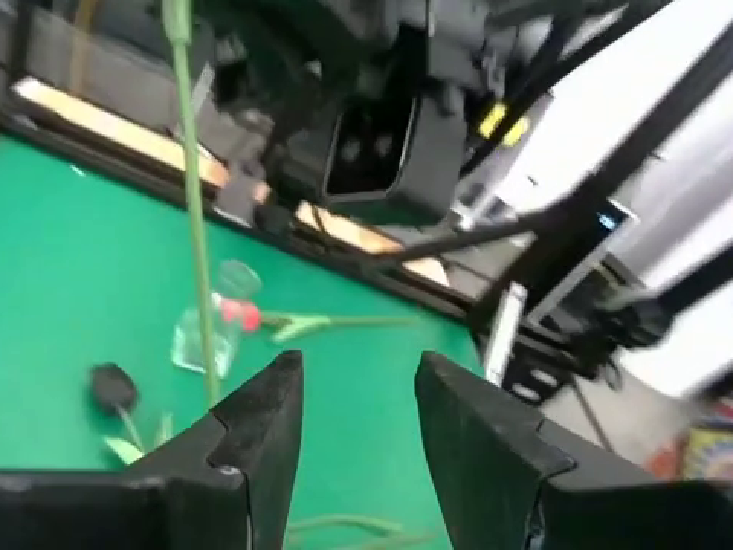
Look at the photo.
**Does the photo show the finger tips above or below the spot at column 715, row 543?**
Above

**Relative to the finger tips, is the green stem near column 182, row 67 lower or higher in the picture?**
Higher

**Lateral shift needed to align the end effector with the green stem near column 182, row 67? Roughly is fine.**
51 mm to the left

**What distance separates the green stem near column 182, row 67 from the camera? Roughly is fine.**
148 mm

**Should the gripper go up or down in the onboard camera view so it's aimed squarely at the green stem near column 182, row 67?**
Up

